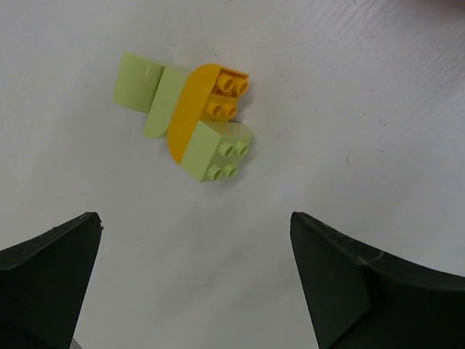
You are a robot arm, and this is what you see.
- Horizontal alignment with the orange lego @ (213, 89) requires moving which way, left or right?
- Right, as far as I can tell.
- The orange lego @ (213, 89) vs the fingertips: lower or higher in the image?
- In the image, the orange lego @ (213, 89) appears higher than the fingertips.
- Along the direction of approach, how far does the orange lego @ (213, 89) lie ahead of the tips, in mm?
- 73 mm from the fingertips.
